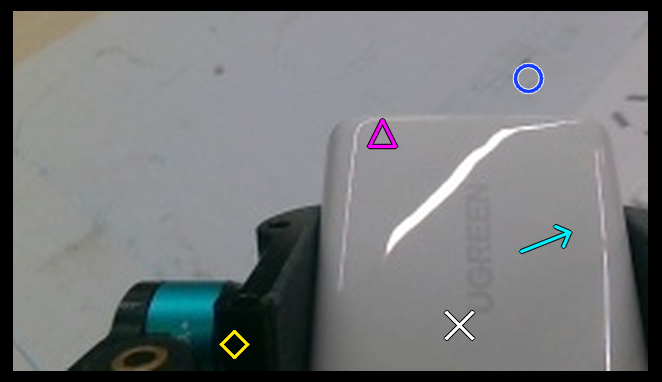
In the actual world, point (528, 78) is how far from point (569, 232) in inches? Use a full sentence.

The actual distance between point (528, 78) and point (569, 232) is close to 8in.

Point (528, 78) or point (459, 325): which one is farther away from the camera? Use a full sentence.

Of point (528, 78) and point (459, 325), the camera is farther from point (528, 78).

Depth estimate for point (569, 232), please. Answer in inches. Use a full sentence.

The estimated depth of point (569, 232) from the camera is 4in.

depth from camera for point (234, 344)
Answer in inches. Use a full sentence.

Point (234, 344) has a depth from the camera of 3in.

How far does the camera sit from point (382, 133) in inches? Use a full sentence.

The picture puts point (382, 133) at a depth of 5in.

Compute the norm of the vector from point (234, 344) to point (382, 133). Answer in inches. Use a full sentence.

Between point (234, 344) and point (382, 133), the distance is 2in.

